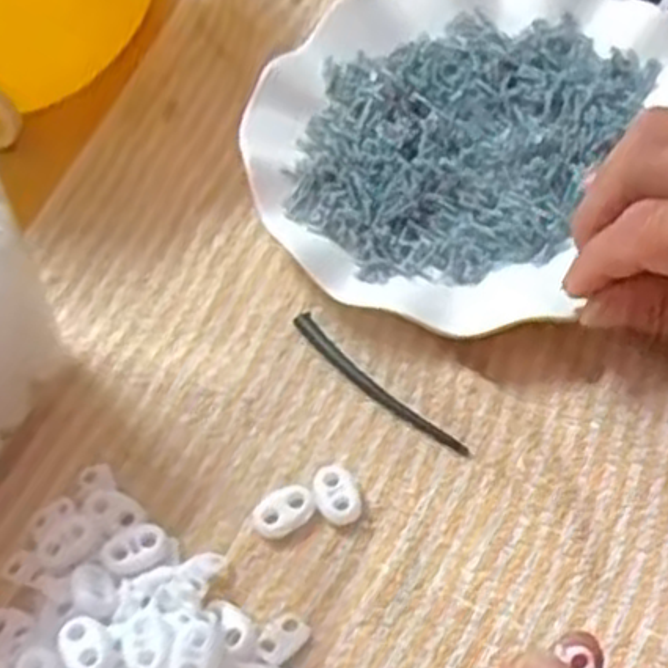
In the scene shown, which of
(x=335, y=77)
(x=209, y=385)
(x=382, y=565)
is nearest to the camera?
(x=382, y=565)

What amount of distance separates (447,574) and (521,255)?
0.131 metres

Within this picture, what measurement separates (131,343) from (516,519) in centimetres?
16.7

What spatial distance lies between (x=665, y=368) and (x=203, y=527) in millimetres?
177

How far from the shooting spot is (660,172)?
0.348m

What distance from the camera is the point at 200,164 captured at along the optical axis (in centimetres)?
47.1

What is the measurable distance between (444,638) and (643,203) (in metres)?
0.158

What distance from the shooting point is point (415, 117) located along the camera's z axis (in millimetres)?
447

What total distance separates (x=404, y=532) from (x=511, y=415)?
2.25 inches

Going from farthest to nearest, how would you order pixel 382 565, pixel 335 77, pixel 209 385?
pixel 335 77 → pixel 209 385 → pixel 382 565

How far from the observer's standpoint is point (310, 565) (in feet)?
1.204

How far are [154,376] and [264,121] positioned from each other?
114 mm

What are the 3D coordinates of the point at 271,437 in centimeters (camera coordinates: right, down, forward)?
(-2.3, 3.9, 39.7)

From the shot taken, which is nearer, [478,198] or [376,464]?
[376,464]

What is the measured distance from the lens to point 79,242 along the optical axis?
45.9 cm

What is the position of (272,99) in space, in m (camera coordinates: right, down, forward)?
(-0.024, -0.095, 0.455)

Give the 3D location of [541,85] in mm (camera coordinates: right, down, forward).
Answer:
(88, -103, 452)

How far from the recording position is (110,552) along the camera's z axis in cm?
37.0

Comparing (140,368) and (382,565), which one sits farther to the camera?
(140,368)

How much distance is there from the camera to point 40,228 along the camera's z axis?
46.8 cm

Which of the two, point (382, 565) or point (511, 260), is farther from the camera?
point (511, 260)

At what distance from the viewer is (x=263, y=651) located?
1.144 ft

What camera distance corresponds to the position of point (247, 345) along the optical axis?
16.53 inches
